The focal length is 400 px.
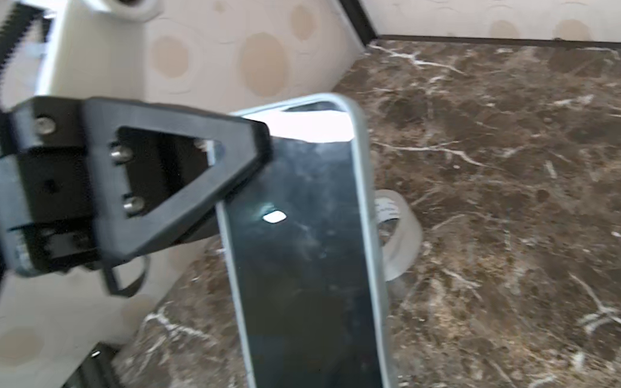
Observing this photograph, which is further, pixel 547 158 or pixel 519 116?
pixel 519 116

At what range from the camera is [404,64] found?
0.706 meters

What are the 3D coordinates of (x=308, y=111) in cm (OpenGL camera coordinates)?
(0.1, 3.0, -16.1)

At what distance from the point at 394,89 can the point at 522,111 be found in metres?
0.243

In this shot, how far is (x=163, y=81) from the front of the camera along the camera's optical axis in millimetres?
703

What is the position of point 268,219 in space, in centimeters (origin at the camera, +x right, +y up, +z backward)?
(-1.6, -1.1, -17.9)

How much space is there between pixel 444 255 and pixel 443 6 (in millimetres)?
443

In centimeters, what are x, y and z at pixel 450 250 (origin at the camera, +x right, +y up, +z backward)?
(16.1, -6.0, -43.3)

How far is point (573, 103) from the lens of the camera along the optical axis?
44.4 cm

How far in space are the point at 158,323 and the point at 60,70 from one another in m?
0.544

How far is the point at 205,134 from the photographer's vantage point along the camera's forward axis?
0.597 feet

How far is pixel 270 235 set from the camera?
7.07 inches

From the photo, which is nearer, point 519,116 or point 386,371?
point 386,371

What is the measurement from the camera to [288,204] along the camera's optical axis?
17.2 cm

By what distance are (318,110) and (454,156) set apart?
1.313 ft

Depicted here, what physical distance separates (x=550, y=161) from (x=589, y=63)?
0.511 feet

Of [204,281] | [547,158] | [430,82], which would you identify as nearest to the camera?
[547,158]

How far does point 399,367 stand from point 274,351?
0.252m

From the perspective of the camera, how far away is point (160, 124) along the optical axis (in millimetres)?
189

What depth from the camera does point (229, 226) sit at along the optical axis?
0.192m

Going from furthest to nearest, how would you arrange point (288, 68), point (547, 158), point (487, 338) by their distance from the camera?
point (288, 68)
point (547, 158)
point (487, 338)

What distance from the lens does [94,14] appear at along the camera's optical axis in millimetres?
218

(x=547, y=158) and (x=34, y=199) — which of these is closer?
(x=34, y=199)
